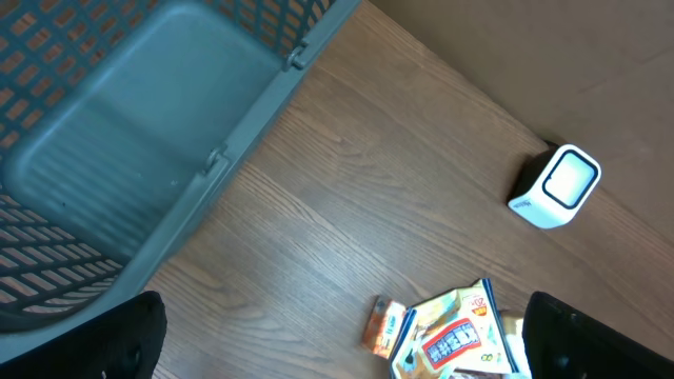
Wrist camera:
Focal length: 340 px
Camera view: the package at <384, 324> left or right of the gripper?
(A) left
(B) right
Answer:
B
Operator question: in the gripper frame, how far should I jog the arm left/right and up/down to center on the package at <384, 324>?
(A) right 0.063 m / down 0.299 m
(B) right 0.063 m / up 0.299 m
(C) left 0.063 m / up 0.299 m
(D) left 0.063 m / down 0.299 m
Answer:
A
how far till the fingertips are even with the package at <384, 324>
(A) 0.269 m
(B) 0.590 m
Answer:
A
